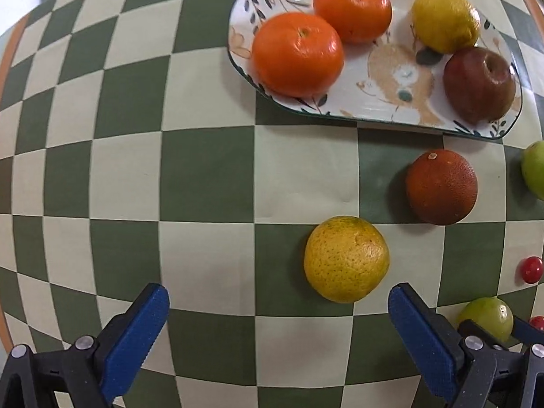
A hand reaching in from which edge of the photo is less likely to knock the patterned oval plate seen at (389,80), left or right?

left

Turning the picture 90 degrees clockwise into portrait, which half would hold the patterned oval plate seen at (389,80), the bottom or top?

bottom

